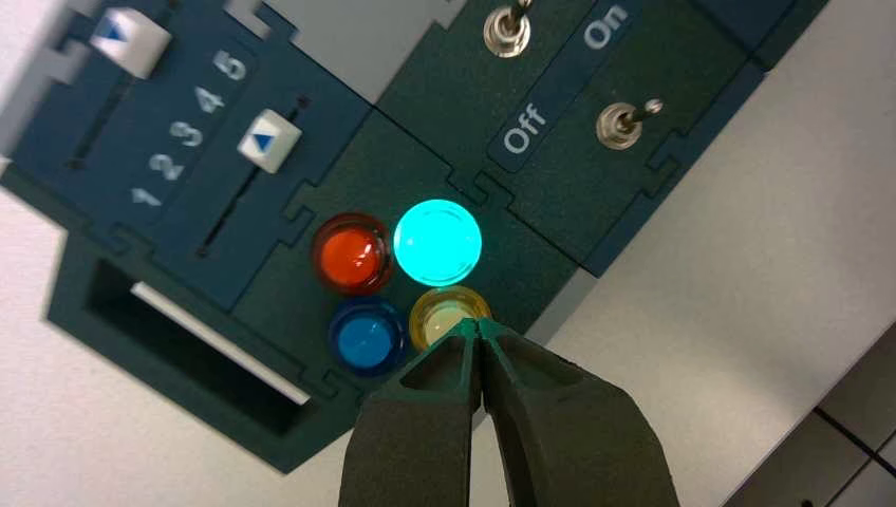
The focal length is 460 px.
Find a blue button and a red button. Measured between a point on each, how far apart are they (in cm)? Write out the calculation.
Blue button: at (368, 336), depth ≈ 17.7 cm
Red button: at (352, 257), depth ≈ 17.0 cm
Difference across the image ≈ 3.1 cm
Depth difference = 17.7 - 17.0 = 0.7 cm
Straight-line distance = sqrt(difference across the image^2 + depth difference^2) = sqrt(3.1^2 + 0.7^2) = 3.2 cm
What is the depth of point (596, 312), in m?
0.27
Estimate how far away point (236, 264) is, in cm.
17.9
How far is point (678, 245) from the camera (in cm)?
26.6
